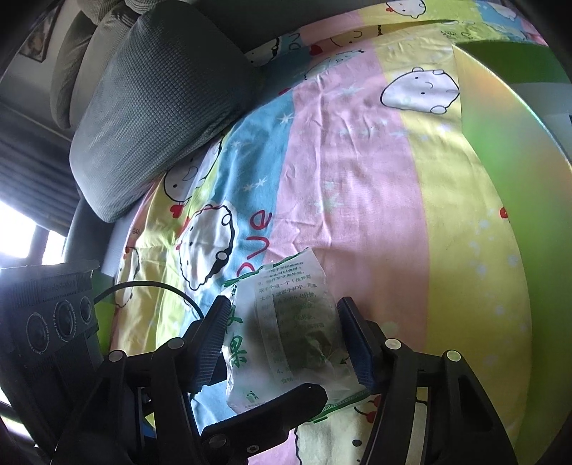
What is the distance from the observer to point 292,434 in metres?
0.109

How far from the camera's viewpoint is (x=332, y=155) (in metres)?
0.174

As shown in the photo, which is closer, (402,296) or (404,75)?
(402,296)

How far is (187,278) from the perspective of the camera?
237 millimetres

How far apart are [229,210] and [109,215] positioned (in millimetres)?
594

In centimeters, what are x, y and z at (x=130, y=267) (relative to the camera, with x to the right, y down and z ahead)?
(-30.9, 4.6, 36.3)

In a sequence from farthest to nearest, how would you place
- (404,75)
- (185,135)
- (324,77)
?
(185,135)
(324,77)
(404,75)

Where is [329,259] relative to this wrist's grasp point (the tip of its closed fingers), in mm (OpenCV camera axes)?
(28, -27, 15)

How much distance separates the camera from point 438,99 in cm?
12.2

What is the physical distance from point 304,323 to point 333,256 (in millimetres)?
56

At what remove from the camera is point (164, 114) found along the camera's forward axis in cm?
26.9

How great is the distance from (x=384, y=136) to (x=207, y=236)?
0.202 m

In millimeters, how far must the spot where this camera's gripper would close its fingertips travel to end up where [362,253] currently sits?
57

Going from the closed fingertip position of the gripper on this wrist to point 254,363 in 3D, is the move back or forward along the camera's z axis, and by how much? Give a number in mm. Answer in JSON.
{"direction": "back", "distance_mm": 33}

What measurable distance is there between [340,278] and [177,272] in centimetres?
21.1

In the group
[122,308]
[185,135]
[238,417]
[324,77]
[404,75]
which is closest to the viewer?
[238,417]

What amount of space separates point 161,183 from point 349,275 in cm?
40.6

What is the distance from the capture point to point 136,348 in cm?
27.6

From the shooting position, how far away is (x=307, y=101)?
22.6 cm

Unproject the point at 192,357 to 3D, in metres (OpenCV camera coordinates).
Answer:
(-0.034, 0.042, 0.069)

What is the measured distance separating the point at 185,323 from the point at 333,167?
8.69 inches

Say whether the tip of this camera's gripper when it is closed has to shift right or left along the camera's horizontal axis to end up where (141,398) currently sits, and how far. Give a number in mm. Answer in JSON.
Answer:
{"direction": "left", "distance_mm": 56}

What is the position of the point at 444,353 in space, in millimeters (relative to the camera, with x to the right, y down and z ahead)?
(64, 43, 62)

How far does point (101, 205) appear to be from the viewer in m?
0.483

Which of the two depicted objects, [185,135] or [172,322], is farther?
[185,135]

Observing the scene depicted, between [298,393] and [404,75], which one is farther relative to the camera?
[404,75]

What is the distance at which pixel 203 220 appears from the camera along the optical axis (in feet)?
0.808
